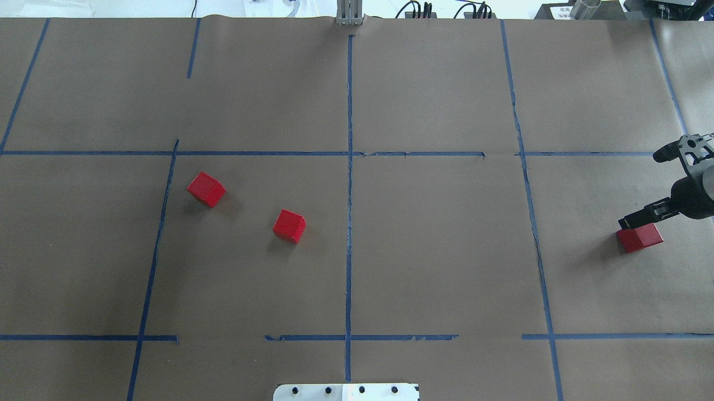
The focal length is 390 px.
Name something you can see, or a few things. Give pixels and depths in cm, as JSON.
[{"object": "aluminium frame post", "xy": [349, 13], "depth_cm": 99.1}]
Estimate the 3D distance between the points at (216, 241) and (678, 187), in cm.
85.9
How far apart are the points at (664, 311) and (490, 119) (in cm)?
53.7
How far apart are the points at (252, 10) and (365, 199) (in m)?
0.748
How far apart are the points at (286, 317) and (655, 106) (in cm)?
99.4
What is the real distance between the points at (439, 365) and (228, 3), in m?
1.163
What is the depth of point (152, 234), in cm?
82.5
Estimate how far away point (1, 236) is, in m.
0.820
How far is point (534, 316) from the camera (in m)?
0.775
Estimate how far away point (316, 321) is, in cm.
76.6
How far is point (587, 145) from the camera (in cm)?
91.0
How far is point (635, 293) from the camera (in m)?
0.791
